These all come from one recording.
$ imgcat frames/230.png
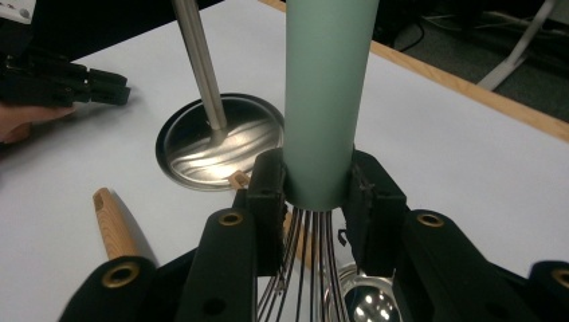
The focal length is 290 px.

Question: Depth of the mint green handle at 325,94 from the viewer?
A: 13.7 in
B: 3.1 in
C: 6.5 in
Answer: B

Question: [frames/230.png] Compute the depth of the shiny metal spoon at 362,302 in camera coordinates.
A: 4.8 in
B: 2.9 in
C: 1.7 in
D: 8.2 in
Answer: D

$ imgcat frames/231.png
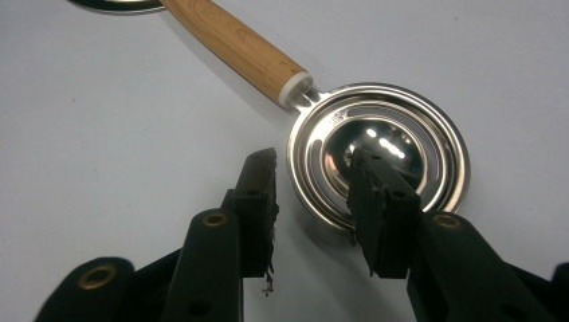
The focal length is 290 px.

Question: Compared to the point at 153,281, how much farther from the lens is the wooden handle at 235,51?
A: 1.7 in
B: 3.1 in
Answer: B

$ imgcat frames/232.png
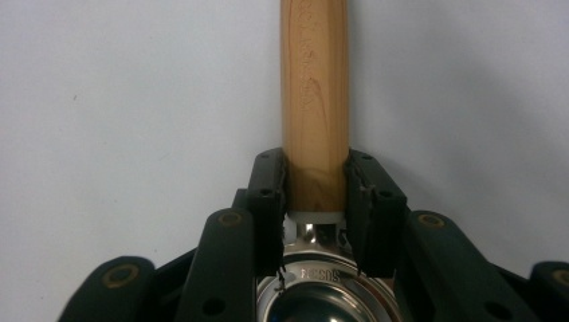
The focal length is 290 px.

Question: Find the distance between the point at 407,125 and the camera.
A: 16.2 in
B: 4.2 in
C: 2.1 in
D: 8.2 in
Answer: B

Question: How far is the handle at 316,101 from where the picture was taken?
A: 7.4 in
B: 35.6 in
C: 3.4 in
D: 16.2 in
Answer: C

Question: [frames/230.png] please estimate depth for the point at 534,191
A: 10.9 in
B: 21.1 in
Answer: A

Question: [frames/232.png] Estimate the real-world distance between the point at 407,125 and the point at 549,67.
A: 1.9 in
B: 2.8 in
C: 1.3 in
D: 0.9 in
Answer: A

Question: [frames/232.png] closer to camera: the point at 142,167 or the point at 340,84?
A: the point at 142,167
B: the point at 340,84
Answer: B

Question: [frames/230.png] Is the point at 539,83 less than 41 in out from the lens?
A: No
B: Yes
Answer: A

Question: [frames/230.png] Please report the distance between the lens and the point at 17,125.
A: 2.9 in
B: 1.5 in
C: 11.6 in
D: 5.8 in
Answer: C

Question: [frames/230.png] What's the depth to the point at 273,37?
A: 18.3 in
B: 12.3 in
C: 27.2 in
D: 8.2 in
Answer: A

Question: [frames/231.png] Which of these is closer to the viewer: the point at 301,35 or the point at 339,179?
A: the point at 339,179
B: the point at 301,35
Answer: A

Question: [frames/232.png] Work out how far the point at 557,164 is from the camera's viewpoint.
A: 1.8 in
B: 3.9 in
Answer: B

